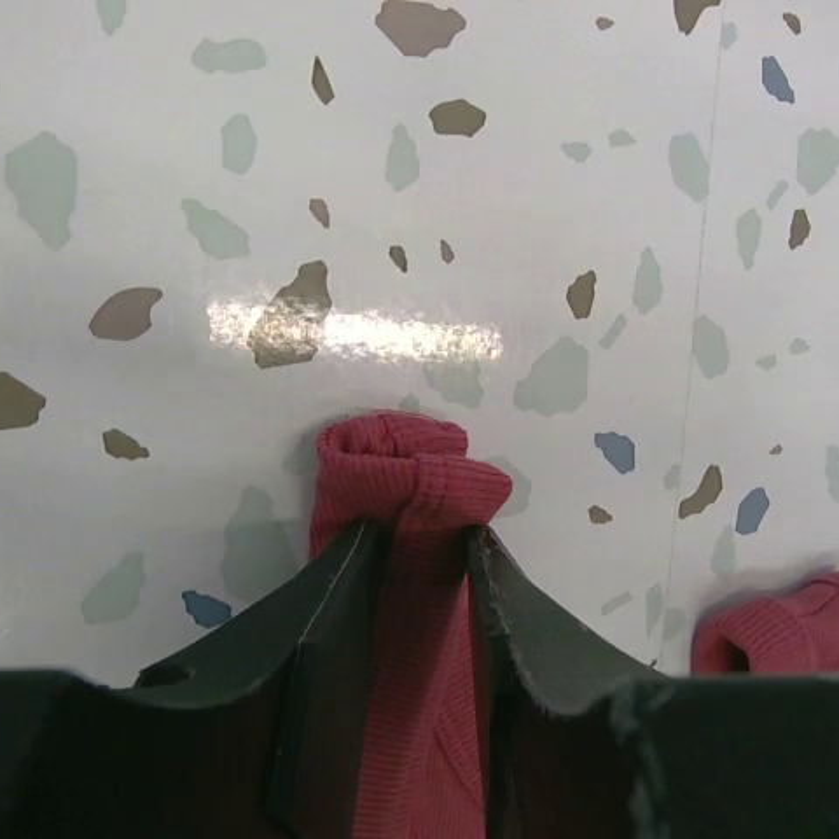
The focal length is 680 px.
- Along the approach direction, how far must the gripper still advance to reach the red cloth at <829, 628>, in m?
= 0.005
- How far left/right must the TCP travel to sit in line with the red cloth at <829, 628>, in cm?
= 11.6 to the right
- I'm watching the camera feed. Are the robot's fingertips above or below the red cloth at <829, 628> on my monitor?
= above
